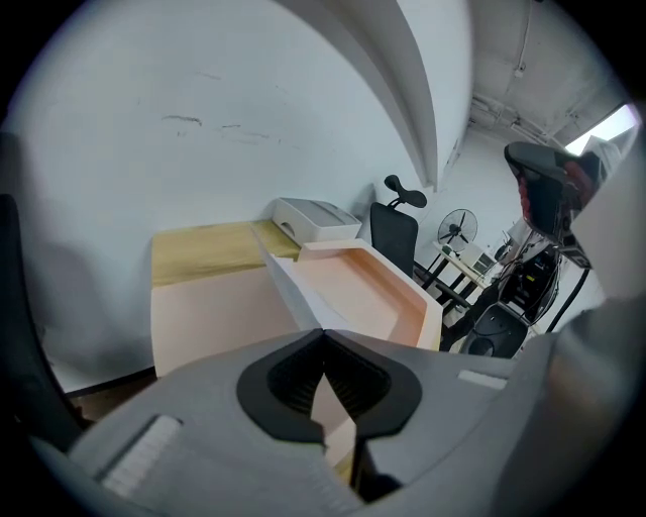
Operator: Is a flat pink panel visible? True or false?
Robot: true
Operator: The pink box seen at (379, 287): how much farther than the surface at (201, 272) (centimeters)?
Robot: The gap is 16.7 cm.
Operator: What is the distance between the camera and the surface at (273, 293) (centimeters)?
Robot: About 26.5 cm from the camera.
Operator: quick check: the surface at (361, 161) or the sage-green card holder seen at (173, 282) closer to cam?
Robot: I don't see the sage-green card holder anywhere in the frame.
